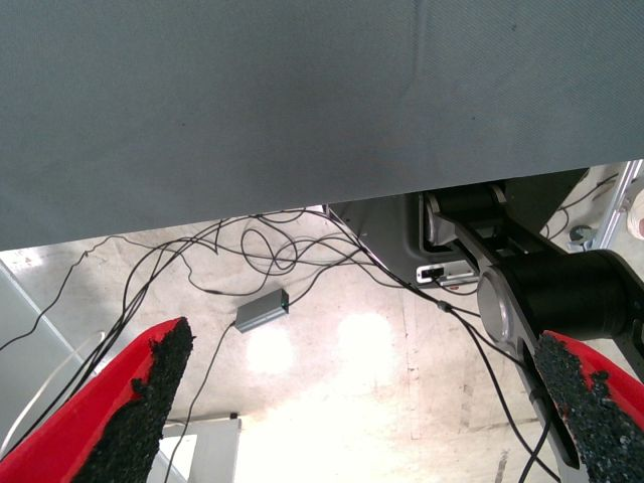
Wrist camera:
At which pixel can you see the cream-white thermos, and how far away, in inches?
not visible

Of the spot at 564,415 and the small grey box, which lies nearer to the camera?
the spot at 564,415

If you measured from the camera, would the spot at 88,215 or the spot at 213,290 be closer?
the spot at 88,215

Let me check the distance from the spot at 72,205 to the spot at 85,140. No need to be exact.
approx. 2 in

